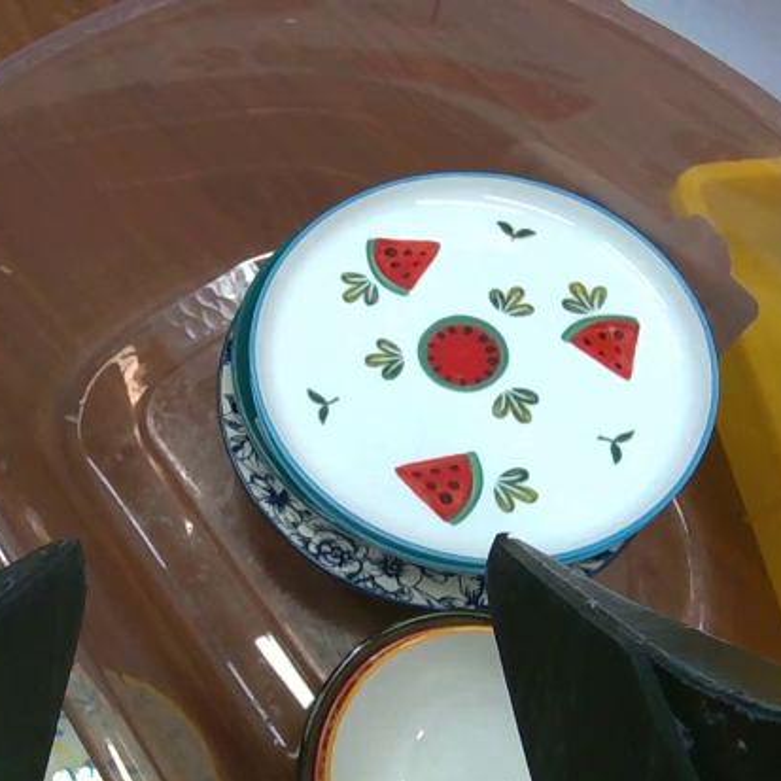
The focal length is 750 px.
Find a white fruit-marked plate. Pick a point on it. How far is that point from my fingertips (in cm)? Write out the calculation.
Where the fingertips would meet: at (283, 555), depth ≈ 14.9 cm
White fruit-marked plate: at (479, 360), depth ≈ 34.2 cm
Forward = object depth - fingertip depth = 34.2 - 14.9 = 19.3 cm
Right of the fingertips ≈ 8.8 cm
Down from the fingertips ≈ -6.6 cm
Total distance = √(forward² + right² + down²) = √(19.3² + 8.8² + (-6.6)²) = 22.2 cm
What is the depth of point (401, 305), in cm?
35.5
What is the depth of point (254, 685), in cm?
35.6
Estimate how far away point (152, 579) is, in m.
0.375
